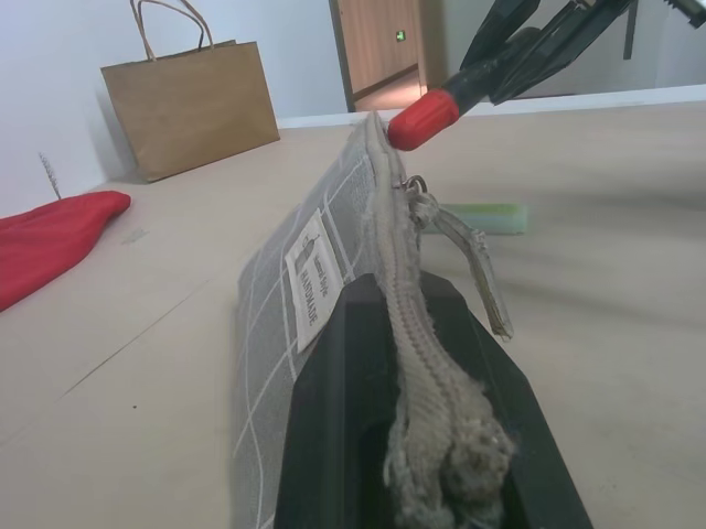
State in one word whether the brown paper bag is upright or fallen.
Upright

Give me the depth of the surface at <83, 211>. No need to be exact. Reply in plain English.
Estimated at 46 cm.

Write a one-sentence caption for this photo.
A robot gripper holds a grey zippered pouch above a pale tabletop while a red-tipped gripper touches its far end.

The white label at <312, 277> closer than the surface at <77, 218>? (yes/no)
Yes

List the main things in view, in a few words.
zippered pouch, paper bag, red cloth, green object, robot grippers

